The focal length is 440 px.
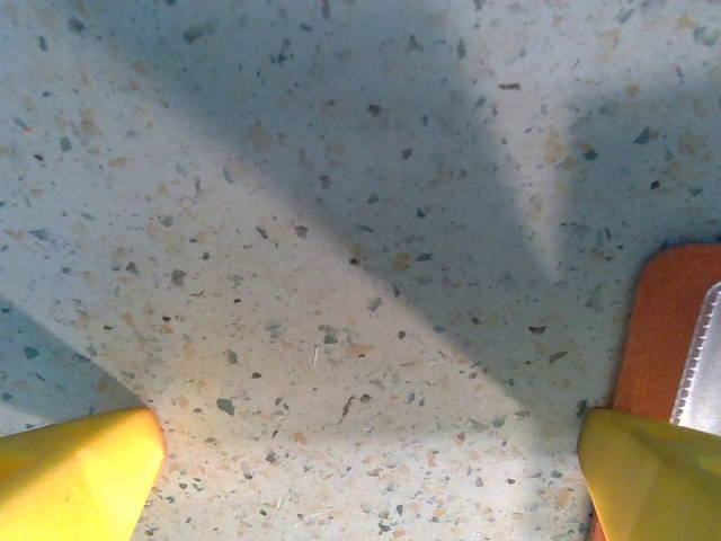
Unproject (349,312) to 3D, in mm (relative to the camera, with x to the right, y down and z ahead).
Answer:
(-2, 8, 82)

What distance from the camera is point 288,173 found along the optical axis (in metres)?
0.073

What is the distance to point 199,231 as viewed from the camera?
76 millimetres

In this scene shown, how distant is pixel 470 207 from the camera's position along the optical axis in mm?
75

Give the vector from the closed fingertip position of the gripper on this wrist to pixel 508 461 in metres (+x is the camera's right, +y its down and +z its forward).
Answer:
(0.031, 0.008, 0.002)

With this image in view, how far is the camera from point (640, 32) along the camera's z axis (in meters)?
0.065

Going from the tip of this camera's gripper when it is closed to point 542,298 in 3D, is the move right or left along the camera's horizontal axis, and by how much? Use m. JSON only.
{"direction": "right", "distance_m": 0.032}

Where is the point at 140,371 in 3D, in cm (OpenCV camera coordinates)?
(-4.4, 2.0, 8.7)

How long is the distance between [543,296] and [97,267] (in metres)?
0.082

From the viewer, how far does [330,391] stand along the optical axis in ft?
0.290

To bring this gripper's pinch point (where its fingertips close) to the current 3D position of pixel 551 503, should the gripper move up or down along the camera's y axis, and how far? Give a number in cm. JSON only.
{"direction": "down", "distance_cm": 1.9}

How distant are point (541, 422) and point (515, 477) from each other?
0.61 inches

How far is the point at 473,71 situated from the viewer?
2.65 inches

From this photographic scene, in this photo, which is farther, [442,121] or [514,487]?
[514,487]

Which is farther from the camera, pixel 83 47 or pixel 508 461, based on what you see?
pixel 508 461

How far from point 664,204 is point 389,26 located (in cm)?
5.5

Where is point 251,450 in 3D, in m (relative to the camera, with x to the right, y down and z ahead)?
(-0.023, 0.039, 0.094)

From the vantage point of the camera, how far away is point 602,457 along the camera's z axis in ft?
0.280

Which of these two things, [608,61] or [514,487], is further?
[514,487]

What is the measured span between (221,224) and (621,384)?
0.273 feet

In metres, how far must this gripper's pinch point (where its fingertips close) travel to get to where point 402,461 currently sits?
0.011

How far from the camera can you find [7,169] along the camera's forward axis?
0.073 m

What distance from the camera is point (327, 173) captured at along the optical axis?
0.239 ft

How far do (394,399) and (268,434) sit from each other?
0.028 metres
